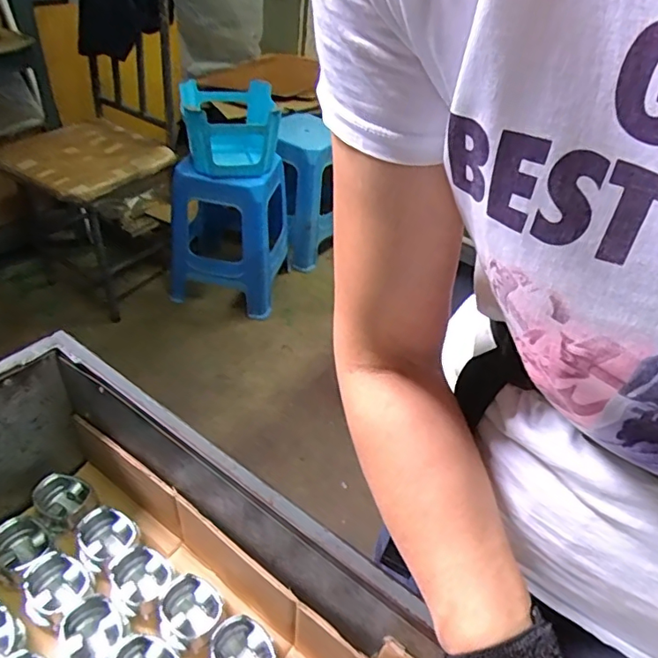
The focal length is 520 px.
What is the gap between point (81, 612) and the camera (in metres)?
0.60

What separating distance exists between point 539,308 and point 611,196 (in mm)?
53

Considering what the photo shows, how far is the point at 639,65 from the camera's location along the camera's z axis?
164 mm

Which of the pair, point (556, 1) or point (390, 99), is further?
point (390, 99)

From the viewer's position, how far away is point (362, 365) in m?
0.33

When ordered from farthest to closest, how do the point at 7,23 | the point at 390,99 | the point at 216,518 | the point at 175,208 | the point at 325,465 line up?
the point at 7,23
the point at 175,208
the point at 325,465
the point at 216,518
the point at 390,99

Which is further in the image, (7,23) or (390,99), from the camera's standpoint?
(7,23)

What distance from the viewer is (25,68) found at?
172.5 cm

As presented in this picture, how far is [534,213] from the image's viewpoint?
0.666ft

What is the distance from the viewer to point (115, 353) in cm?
150.3

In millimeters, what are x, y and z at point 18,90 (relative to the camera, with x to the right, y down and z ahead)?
(-990, -759, 1667)

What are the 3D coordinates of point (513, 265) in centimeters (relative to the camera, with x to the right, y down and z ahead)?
(7.8, -2.7, 22.1)

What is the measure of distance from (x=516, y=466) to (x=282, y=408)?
46.39 inches

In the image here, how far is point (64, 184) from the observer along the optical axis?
1322 mm

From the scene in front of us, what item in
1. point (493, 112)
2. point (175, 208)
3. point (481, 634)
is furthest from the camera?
point (175, 208)

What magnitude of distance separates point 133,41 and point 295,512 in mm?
1486

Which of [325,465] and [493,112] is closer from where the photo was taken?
[493,112]

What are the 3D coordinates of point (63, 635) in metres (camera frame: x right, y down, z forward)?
(-0.296, 0.343, 0.585)

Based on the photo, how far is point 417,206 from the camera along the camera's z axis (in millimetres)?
261

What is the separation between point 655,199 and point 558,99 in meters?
0.05

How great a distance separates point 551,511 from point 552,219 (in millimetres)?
191

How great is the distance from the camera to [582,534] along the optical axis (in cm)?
29.8

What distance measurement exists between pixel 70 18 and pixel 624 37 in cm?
226.0
